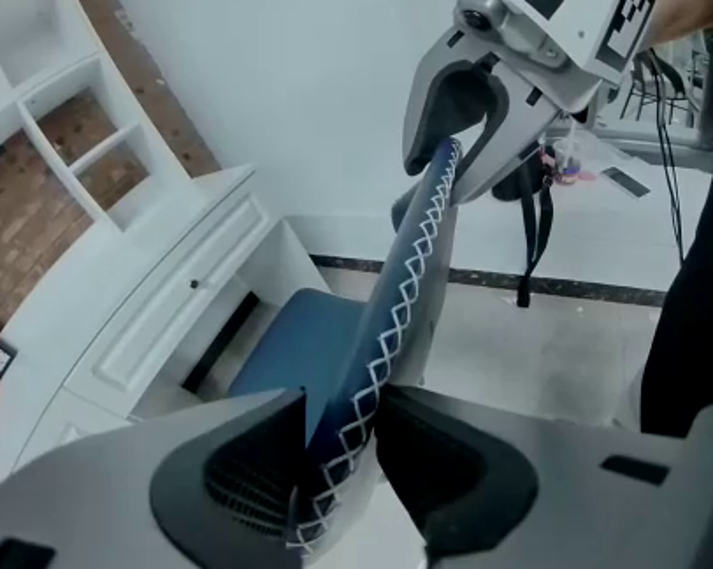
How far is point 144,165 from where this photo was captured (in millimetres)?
764

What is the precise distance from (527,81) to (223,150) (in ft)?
4.137

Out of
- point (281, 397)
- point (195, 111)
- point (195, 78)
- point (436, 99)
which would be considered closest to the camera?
point (281, 397)

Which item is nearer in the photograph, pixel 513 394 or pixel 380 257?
pixel 513 394

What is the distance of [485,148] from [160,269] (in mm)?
544

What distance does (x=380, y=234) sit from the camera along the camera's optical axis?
105.4 centimetres

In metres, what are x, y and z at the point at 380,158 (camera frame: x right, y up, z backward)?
(0.079, 0.399, -0.785)

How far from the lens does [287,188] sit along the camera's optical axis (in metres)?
1.074

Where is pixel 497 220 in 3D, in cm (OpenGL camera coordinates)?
(45.2, 19.8, -77.7)

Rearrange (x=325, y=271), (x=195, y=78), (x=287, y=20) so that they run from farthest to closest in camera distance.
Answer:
(x=325, y=271), (x=195, y=78), (x=287, y=20)

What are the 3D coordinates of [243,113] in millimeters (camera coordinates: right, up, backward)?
(-426, 650, -829)

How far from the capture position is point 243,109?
817 millimetres

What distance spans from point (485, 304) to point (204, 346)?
127.6 cm

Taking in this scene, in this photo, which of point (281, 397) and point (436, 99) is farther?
point (436, 99)

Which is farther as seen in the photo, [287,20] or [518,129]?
[287,20]

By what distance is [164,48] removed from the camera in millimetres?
656

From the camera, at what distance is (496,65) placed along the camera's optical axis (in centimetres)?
11.9

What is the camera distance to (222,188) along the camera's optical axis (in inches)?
20.59

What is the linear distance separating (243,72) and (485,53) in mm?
932

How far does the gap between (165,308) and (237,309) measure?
896mm

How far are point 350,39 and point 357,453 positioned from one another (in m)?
0.802

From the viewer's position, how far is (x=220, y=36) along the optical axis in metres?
0.583

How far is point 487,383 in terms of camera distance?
0.810 m
